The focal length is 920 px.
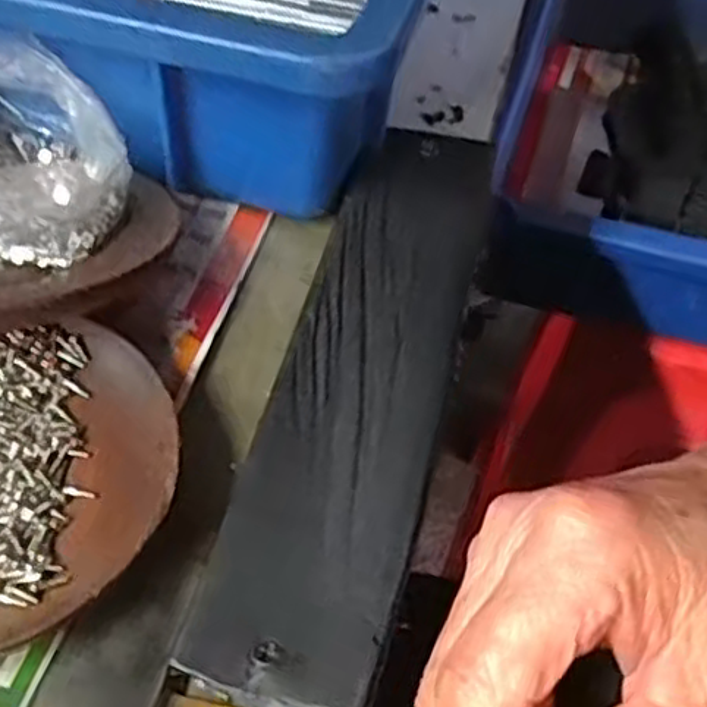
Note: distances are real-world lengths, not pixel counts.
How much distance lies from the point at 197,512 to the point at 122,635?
4.1 cm

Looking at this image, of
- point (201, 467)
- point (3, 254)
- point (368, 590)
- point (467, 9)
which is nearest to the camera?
point (368, 590)

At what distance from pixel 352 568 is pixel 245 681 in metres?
0.042

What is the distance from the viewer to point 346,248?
31.5 centimetres

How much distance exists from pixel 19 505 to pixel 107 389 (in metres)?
0.044

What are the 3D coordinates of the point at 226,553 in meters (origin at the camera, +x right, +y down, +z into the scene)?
(-0.034, 0.053, 0.237)

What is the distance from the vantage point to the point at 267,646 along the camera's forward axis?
0.727 feet

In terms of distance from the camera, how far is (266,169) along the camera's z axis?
0.326 metres

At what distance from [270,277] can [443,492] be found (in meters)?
0.736

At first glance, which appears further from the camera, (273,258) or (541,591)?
(273,258)

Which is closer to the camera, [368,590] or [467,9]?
[368,590]

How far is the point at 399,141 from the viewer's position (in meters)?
0.354

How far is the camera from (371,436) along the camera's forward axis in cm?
27.1

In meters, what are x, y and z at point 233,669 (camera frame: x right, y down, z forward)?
(-0.029, 0.077, 0.216)

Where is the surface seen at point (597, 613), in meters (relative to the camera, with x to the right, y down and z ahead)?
(0.051, 0.055, 0.190)

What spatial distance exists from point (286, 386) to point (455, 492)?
2.530 ft

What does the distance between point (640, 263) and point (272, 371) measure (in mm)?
230

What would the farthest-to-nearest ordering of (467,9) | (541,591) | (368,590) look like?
(467,9) → (368,590) → (541,591)

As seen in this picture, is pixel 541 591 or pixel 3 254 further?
pixel 3 254

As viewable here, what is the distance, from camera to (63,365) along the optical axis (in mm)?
271

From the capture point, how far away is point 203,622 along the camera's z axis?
223 millimetres

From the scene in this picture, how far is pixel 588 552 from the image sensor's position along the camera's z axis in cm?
19.2

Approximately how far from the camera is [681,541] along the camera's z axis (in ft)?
0.659
